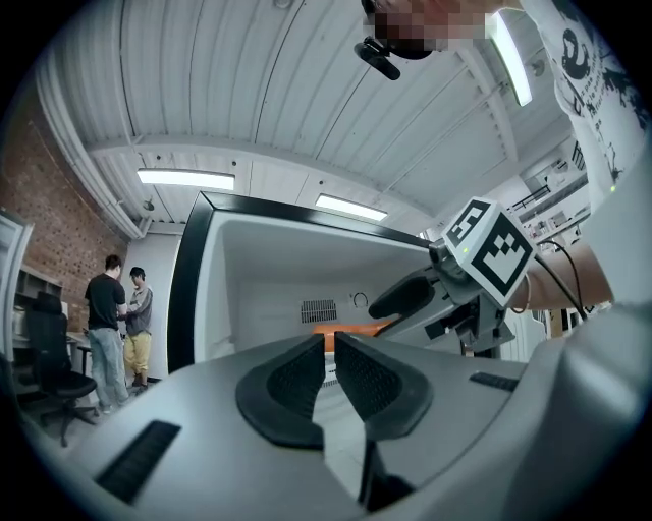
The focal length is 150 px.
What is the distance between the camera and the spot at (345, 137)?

approximately 145.1 cm

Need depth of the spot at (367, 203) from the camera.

approximately 255.4 cm

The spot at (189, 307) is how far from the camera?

approximately 8.4 cm

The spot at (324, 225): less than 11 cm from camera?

no

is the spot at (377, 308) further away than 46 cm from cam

no

